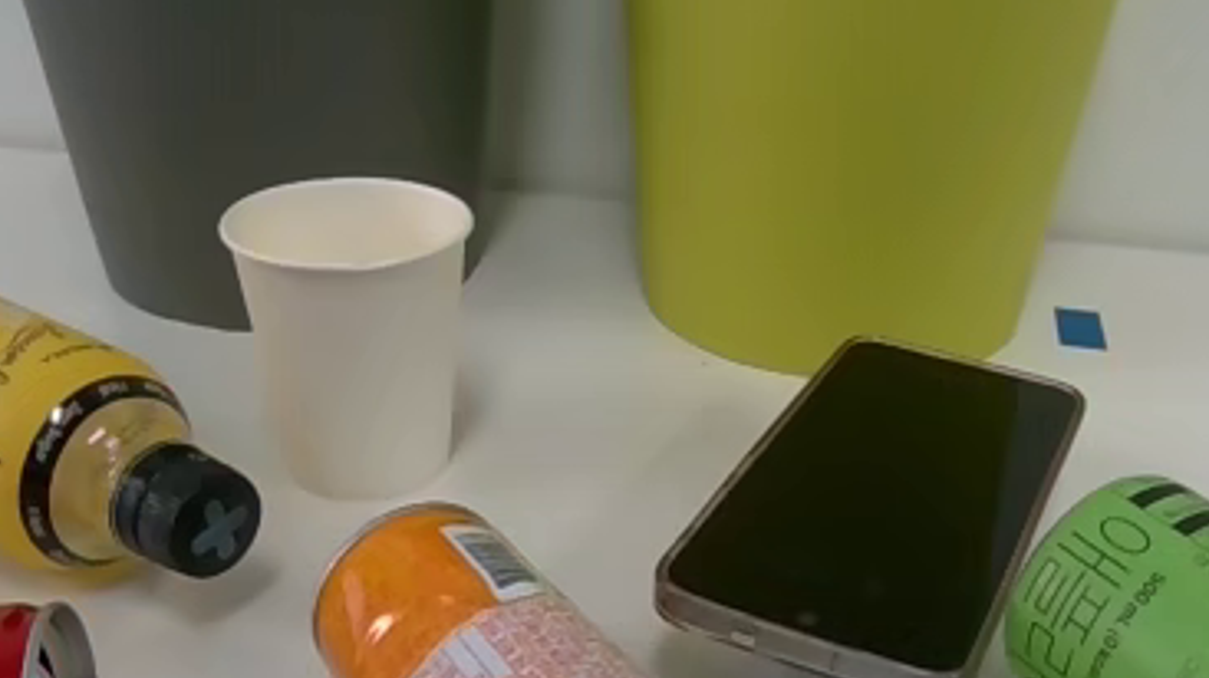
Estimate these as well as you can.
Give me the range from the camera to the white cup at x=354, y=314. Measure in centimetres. That's 35.7 centimetres.
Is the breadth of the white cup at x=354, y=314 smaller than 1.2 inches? No
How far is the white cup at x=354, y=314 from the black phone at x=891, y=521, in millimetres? They're about 157 millimetres apart.
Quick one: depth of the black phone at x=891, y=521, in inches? It's about 13.2 inches away.
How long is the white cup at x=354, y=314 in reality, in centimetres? I'd put the white cup at x=354, y=314 at 9.8 centimetres.
